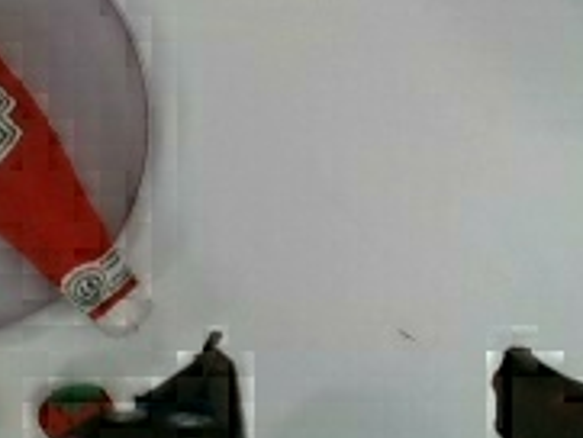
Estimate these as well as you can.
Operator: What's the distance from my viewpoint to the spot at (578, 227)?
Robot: About 23.6 inches.
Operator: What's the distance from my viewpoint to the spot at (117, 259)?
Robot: About 20.9 inches.
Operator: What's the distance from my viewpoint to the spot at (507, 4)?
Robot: About 23.5 inches.
